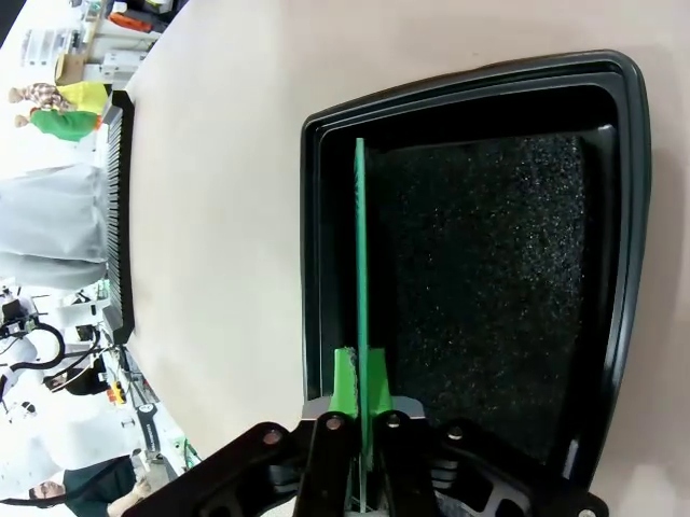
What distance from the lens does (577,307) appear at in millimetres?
104

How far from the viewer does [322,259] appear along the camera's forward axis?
170mm

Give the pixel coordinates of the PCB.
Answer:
[360,291]

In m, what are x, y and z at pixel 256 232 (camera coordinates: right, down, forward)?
(-0.066, -0.025, 0.275)

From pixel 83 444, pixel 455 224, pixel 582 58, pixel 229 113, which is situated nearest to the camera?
pixel 582 58

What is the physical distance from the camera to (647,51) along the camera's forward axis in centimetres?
8.5

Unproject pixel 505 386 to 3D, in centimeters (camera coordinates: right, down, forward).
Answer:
(5.6, 4.2, 12.5)

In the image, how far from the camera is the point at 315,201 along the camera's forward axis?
0.169 meters

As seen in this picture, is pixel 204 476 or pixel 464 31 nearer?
pixel 204 476

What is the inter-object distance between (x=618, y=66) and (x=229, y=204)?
288 mm

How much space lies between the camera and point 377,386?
0.388 feet

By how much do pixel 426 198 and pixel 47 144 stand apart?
17.236 feet

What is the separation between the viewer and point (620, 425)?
0.338 feet

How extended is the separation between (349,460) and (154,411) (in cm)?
93.0

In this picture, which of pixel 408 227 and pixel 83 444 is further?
pixel 83 444

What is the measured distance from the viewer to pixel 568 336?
0.107 meters

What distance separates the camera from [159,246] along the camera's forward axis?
482 millimetres

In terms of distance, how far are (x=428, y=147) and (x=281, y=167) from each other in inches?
4.95
